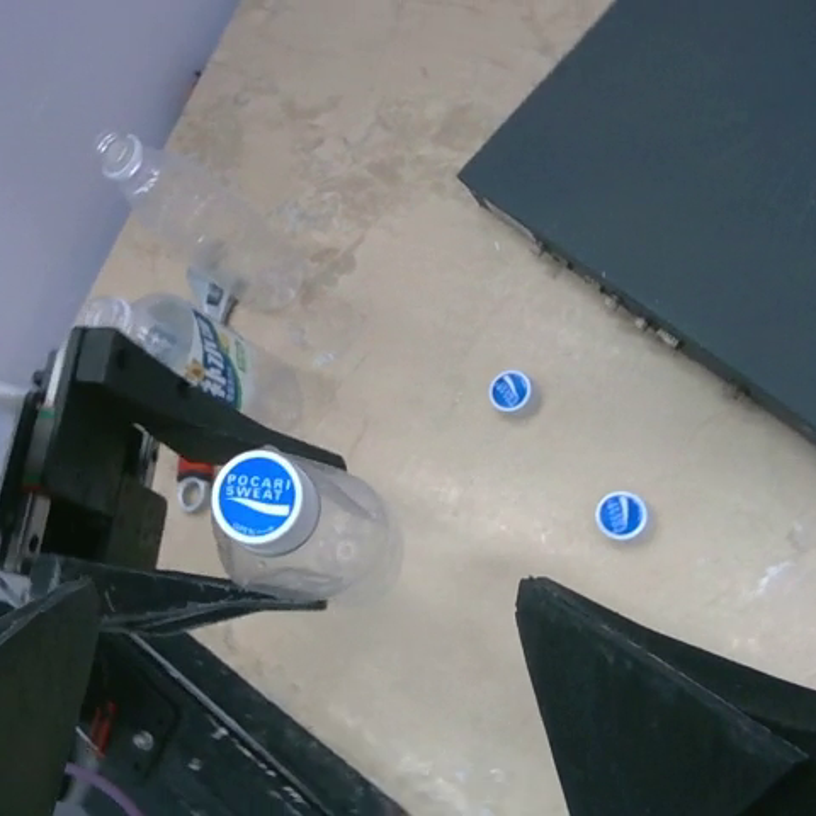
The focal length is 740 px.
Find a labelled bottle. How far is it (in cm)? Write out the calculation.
Location: (308, 543)
Edge pixels: (289, 596), (322, 464)
Size in the image = √((322 − 289)² + (596 − 464)²) = 136 px
Actual size ≈ 4.9 cm
Distance = focal length × actual size ÷ size in the image = 740 × 4.9 ÷ 136 = 26.7 cm
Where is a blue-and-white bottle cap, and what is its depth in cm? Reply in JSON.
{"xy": [623, 514], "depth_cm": 43.9}
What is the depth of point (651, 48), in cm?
48.2
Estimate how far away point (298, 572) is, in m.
0.25
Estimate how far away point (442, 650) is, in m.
0.49
